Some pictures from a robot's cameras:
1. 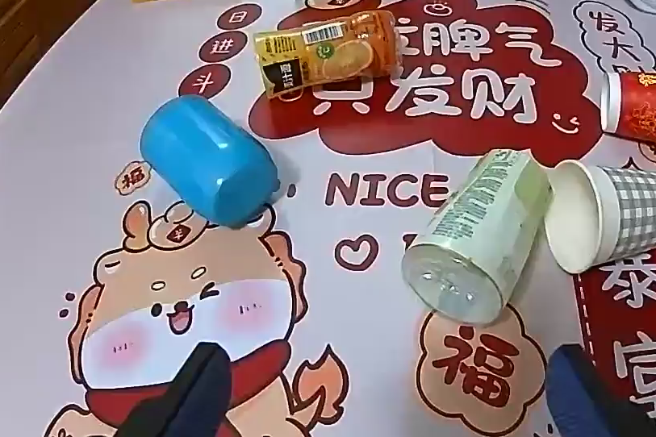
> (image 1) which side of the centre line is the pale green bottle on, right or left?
right
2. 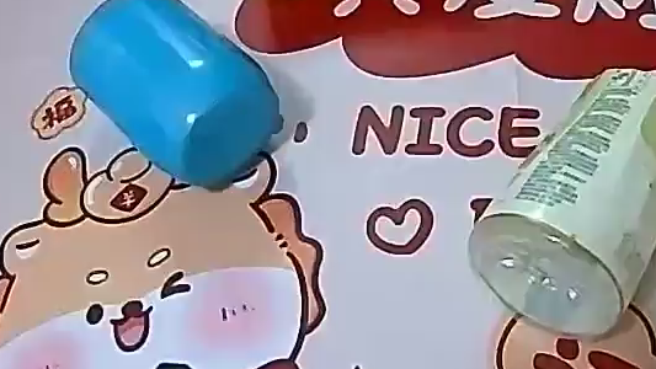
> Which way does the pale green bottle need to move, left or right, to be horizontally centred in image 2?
left
